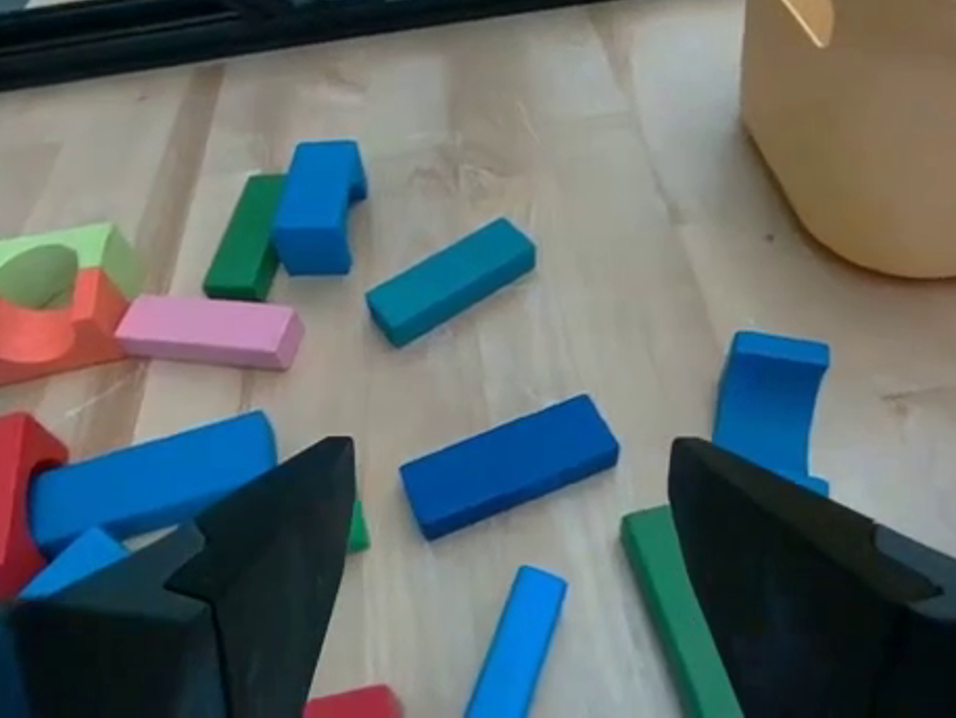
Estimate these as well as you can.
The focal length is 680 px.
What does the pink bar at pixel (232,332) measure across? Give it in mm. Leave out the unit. 26
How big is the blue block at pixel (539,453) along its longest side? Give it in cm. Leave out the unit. 7.0
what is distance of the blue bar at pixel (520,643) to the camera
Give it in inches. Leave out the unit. 7.2
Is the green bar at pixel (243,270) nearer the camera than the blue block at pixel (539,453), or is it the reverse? blue block
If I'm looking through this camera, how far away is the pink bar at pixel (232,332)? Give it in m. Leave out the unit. 0.276
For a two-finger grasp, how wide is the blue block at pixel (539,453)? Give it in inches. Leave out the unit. 1.0
